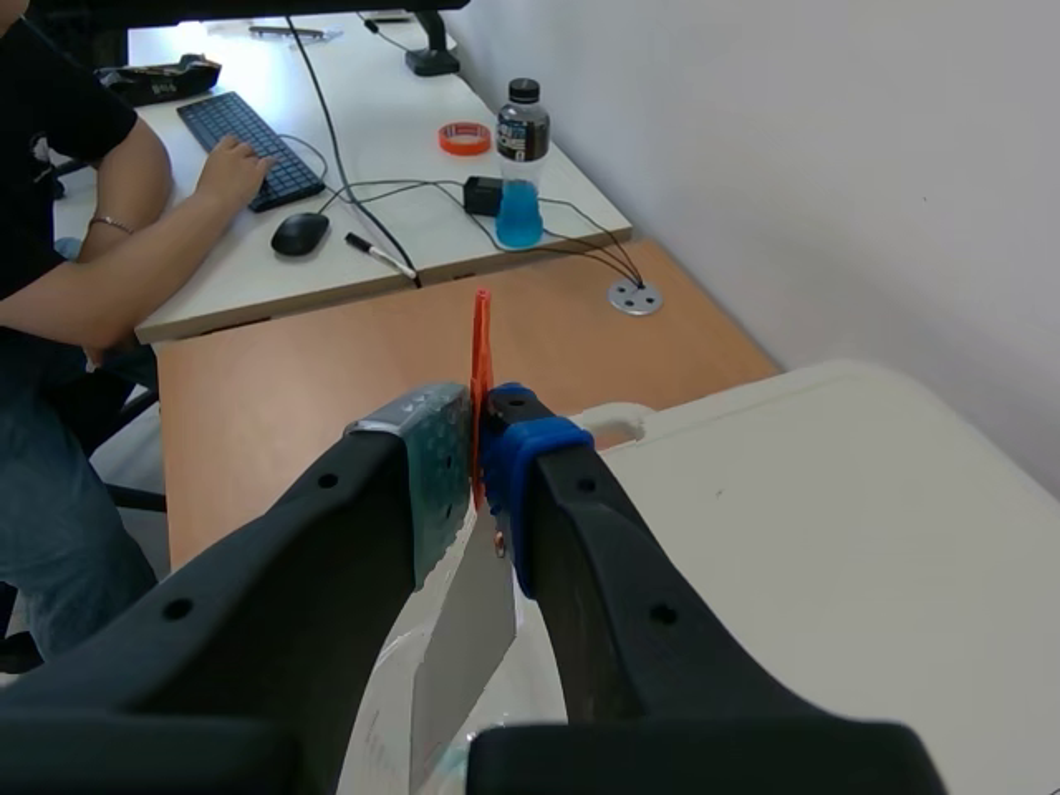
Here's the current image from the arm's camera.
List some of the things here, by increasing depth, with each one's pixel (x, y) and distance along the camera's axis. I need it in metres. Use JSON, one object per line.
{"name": "plastic water bottle", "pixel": [524, 126], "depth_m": 0.813}
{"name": "black computer mouse", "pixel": [297, 236], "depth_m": 0.895}
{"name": "black power adapter", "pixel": [482, 196], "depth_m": 0.965}
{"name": "black keyboard", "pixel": [290, 179], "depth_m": 1.008}

